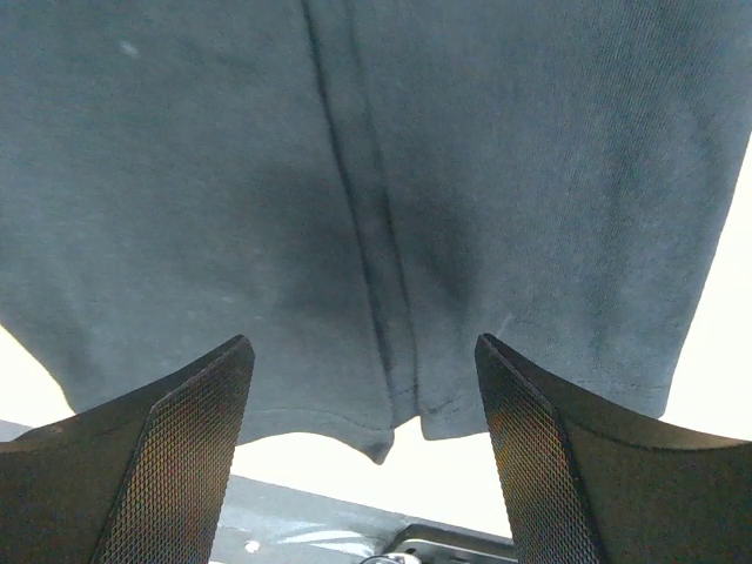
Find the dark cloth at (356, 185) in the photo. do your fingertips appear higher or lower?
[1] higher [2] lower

2

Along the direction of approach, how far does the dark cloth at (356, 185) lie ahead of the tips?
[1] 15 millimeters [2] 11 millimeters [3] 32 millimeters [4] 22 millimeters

3

